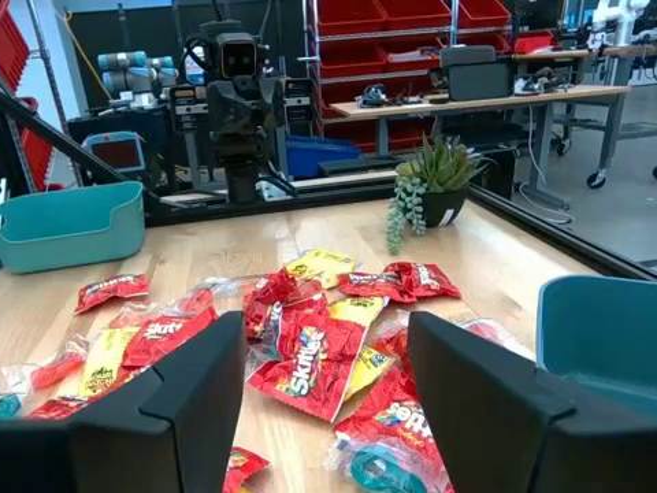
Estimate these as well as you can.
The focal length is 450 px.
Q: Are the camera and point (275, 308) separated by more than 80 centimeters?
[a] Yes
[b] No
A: b
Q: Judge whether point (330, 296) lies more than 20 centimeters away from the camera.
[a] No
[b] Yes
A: b
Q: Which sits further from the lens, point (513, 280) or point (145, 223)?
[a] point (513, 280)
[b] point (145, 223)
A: b
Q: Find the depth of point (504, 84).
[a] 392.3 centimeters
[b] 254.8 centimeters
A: b
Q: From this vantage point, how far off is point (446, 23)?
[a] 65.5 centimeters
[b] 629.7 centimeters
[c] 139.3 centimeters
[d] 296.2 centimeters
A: d
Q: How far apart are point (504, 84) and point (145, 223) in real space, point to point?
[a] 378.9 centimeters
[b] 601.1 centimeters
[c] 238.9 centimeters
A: c
